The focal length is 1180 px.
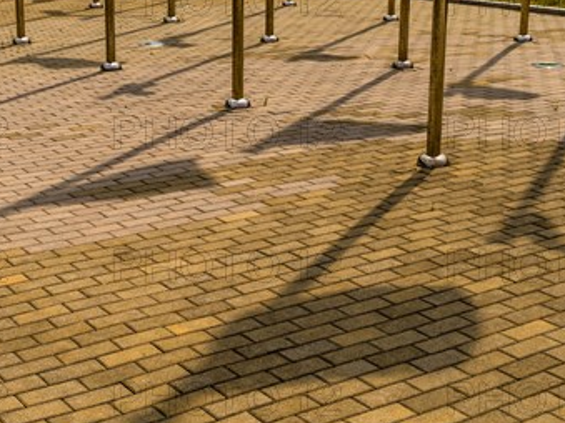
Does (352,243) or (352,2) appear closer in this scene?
(352,243)

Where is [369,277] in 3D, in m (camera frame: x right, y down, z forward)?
(0.52, 0.39, 7.09)

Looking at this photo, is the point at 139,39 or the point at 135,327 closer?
the point at 135,327

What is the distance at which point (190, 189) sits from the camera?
9.01 m

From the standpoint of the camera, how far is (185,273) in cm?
715

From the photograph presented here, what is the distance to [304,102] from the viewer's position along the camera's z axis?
12.4m

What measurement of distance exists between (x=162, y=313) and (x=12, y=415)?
4.49ft

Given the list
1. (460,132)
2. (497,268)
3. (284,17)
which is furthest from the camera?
(284,17)

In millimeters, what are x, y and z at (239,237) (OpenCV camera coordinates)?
(-289, 172, 7866)

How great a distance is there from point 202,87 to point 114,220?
534 cm

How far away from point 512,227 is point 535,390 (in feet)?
8.71

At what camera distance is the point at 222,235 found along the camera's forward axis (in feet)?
25.9

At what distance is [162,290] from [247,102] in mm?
5496

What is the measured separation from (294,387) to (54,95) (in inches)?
309

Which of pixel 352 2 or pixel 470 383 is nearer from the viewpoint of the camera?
pixel 470 383

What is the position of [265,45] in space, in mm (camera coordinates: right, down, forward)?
(-233, -2316, 16409)

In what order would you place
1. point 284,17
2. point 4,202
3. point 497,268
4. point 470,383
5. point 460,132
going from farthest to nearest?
point 284,17 > point 460,132 > point 4,202 > point 497,268 > point 470,383

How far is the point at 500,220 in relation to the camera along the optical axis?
8255mm

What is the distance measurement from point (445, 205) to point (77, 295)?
10.0ft

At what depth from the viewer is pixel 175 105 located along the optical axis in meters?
12.2

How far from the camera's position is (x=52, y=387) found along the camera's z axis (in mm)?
5583

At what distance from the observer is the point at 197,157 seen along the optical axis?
32.8ft

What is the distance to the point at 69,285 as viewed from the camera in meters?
6.92
